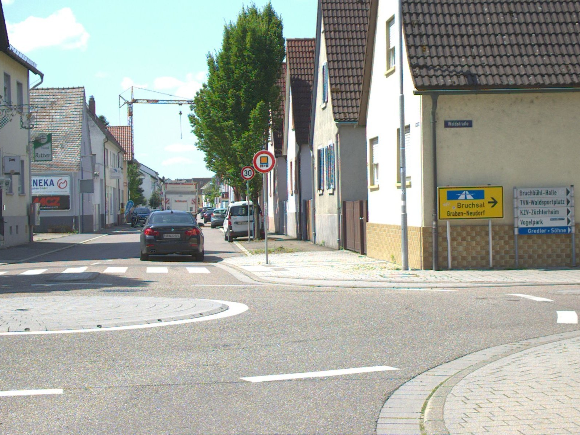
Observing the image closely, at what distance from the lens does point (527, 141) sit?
26.2 m

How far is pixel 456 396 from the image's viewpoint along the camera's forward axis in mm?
9624

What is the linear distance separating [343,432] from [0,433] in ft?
7.38

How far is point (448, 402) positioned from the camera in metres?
9.26

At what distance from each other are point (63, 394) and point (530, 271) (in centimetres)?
1708

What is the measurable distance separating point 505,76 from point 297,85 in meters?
31.9

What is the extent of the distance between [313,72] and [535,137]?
96.7 feet

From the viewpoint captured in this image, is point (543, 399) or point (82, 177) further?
point (82, 177)

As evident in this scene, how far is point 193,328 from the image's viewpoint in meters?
14.5

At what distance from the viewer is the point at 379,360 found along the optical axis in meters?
11.8

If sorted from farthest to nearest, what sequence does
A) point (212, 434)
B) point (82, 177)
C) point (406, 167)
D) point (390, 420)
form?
point (82, 177), point (406, 167), point (390, 420), point (212, 434)

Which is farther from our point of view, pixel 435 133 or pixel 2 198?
pixel 2 198

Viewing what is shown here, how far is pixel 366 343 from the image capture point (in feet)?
42.9

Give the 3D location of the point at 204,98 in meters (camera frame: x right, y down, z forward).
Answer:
(-4.53, -6.25, 65.58)

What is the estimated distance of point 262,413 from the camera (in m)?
9.01

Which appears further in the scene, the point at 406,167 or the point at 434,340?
the point at 406,167

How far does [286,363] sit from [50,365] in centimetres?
218

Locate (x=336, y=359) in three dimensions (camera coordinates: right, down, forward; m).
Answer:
(0.45, 1.35, 11.89)

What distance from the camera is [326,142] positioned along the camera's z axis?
46961mm

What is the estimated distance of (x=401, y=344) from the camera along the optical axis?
12.9 metres

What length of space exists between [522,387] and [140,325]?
234 inches

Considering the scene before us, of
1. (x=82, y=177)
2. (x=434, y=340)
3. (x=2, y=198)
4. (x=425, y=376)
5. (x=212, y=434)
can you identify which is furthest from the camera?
(x=82, y=177)

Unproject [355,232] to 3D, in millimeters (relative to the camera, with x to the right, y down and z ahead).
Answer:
(2096, 484, 39672)
